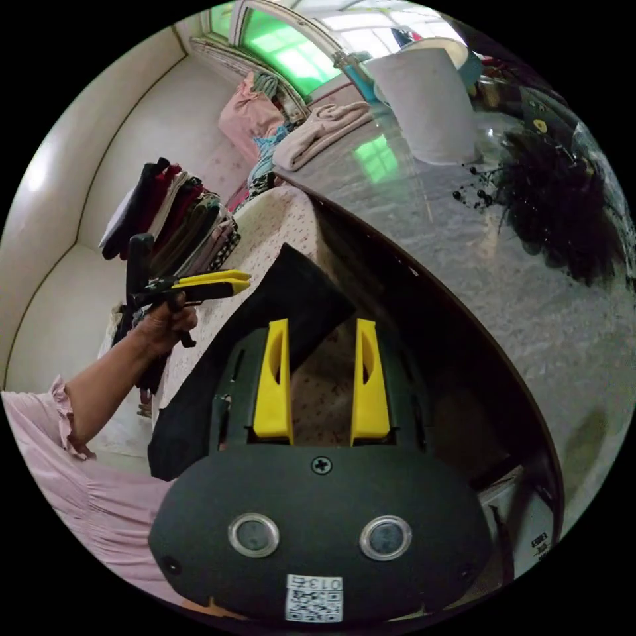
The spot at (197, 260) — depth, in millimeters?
It's 759 millimeters away.
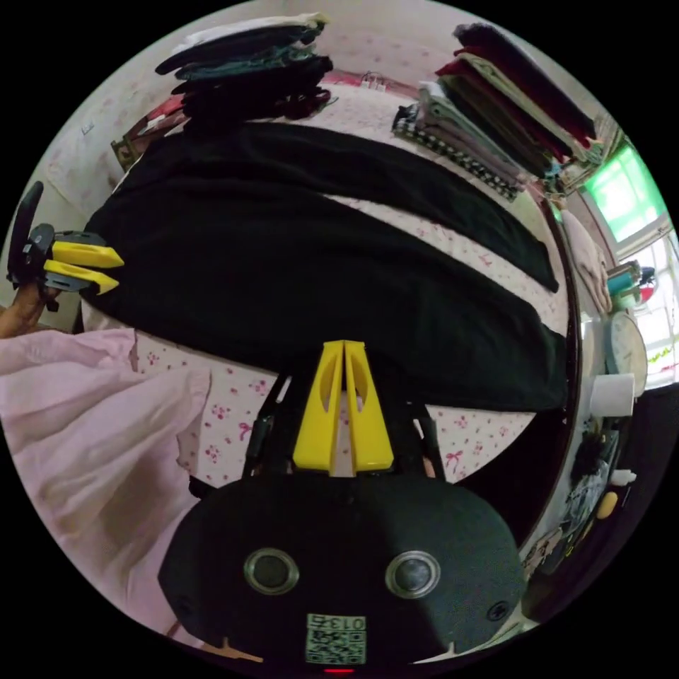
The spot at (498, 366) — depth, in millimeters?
It's 297 millimeters away.
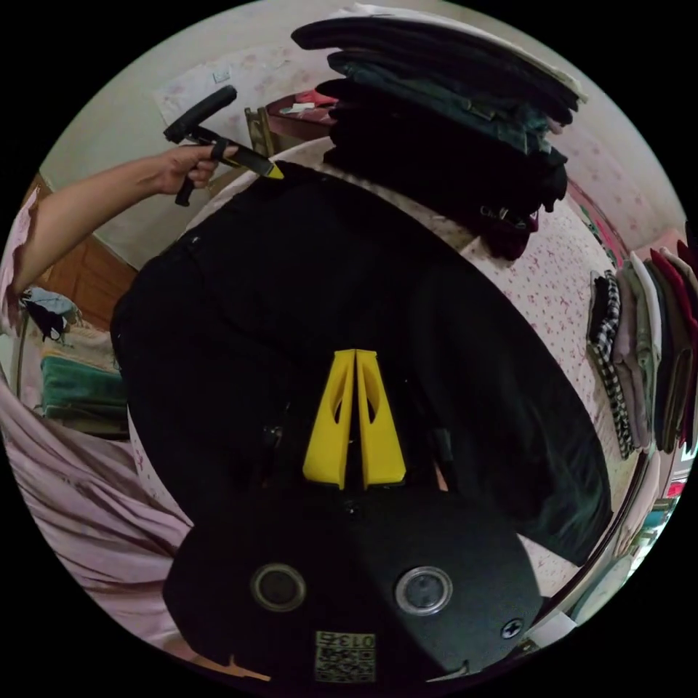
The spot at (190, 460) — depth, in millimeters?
It's 204 millimeters away.
